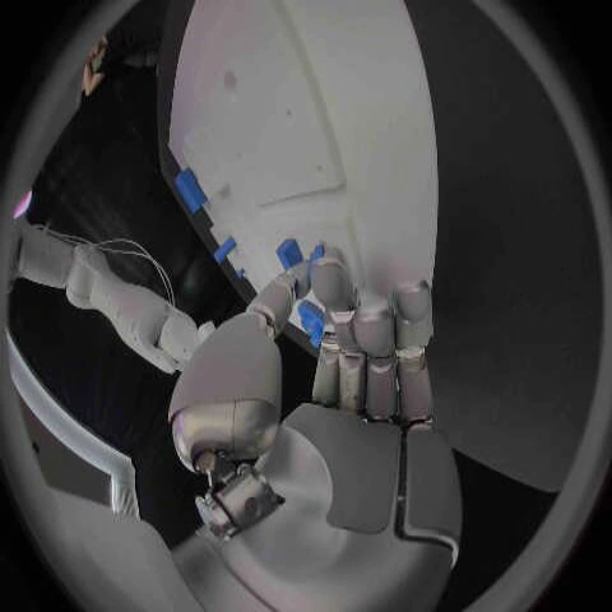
Query: Is the spot at pixel (453, 219) in front of the spot at pixel (184, 174), as seen from the camera?
A. Yes
B. No
Result: A
Query: The spot at pixel (263, 126) is how far from the camera?
A. 12 mm
B. 24 mm
C. 89 mm
D. 46 mm
Result: C
Query: Depth to the spot at pixel (323, 241), please.
A. 209 mm
B. 127 mm
Result: B
Query: If I'm looking through this camera, how far away is the spot at pixel (371, 278)?
A. 27 mm
B. 128 mm
C. 59 mm
Result: B
Query: need distance the spot at pixel (462, 348) to the spot at pixel (263, 126)
A. 284 mm
B. 145 mm
C. 203 mm
D. 398 mm
Result: C
Query: I need the actual distance from the spot at pixel (371, 278) to the spot at pixel (453, 219), not the on-screen one.
A. 9 mm
B. 35 mm
C. 69 mm
D. 18 mm
Result: C
Query: Distance of the spot at pixel (282, 253) from the lens?
A. 71 mm
B. 142 mm
Result: B
Query: Quick one: depth of the spot at pixel (462, 348)?
A. 40 mm
B. 179 mm
C. 66 mm
D. 109 mm
Result: D
